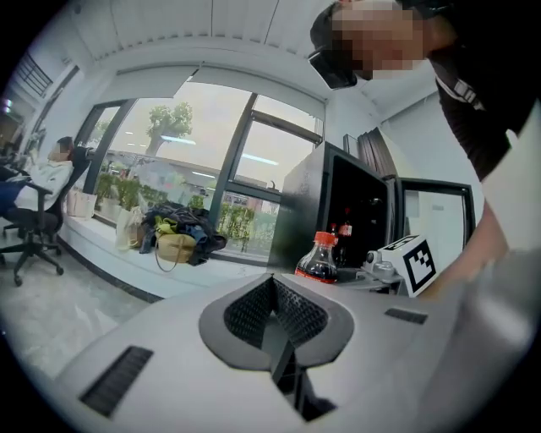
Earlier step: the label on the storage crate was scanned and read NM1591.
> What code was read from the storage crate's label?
NM1591
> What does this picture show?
A gripper is in the foreground of a bright indoor room, with a bottle of dark drink, an open black fridge and a person leaning in from the right.
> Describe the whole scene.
A grey gripper with dark textured jaws fills the bottom of the view, with a red-capped bottle of dark liquid and a black fridge beyond it. A person wearing a headset leans in at the upper right, near a white block with a black-and-white marker. On the left, someone sits in an office chair, and bags and clothes are piled on a ledge by large windows with plants outside.
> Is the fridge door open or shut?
Open
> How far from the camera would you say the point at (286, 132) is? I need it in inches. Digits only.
50.4
